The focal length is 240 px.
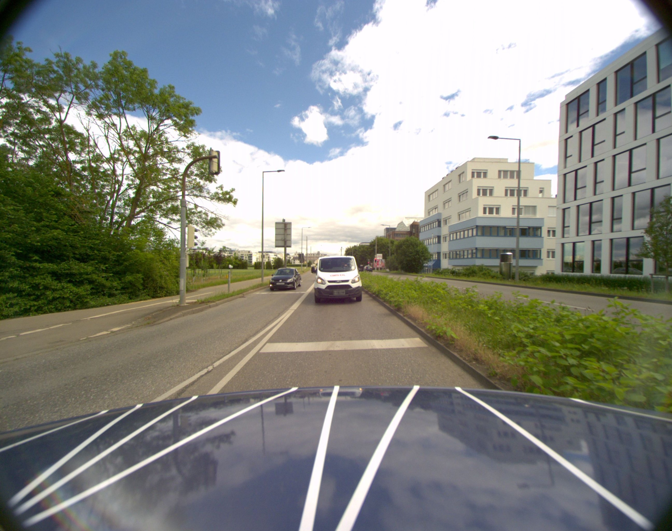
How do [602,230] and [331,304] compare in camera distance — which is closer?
[331,304]

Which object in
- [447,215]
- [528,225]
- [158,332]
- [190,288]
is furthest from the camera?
[447,215]

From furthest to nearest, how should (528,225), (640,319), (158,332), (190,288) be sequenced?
(528,225)
(190,288)
(640,319)
(158,332)

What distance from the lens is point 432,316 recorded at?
243 inches

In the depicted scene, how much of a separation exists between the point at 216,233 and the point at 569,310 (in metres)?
22.4

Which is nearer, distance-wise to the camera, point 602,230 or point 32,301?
point 32,301

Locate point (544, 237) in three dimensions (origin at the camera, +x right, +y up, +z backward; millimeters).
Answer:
(34275, 5106, -39138)

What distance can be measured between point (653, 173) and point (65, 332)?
33696 mm

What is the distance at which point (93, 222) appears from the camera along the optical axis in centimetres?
1119

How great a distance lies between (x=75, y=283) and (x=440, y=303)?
13.7 metres

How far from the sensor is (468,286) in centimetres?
1657

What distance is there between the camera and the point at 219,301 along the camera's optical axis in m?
10.1

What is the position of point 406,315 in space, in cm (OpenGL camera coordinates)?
(193, -132, -657)

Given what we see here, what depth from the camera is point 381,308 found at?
8.69 m

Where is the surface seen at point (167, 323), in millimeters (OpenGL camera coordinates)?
(-5008, -1618, -6957)

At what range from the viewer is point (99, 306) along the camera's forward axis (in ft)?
33.4

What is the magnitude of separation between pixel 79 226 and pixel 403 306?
12.9 meters

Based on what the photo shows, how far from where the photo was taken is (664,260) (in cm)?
1393

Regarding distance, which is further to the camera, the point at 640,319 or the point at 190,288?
the point at 190,288

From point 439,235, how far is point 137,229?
51.9m

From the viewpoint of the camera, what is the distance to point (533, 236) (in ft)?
129

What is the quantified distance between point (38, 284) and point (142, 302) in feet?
14.2

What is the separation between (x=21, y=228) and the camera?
8200 mm
